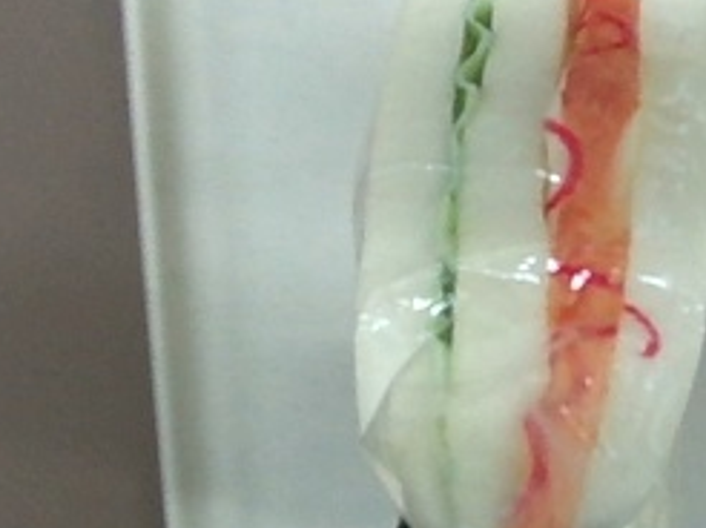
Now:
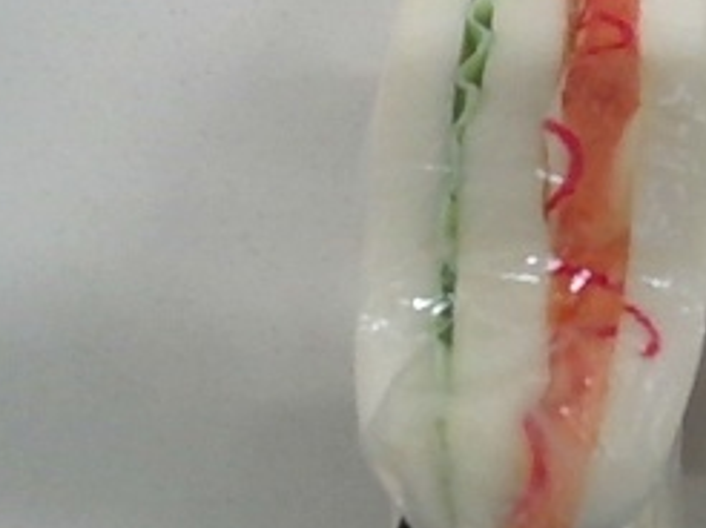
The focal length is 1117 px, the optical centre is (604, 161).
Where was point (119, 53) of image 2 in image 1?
hidden
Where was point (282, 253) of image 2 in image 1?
hidden
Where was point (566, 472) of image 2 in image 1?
moved
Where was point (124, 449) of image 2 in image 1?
hidden
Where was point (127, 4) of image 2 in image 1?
out of view
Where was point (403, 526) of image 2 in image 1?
on the gripper
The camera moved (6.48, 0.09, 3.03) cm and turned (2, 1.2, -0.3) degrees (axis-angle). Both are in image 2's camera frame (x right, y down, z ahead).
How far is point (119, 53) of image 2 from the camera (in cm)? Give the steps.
Match in image 1: hidden, so can't triangulate
Depth by eye ≈ 22.1 cm
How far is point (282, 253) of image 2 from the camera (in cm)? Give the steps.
Match in image 1: hidden, so can't triangulate
Depth by eye ≈ 23.0 cm
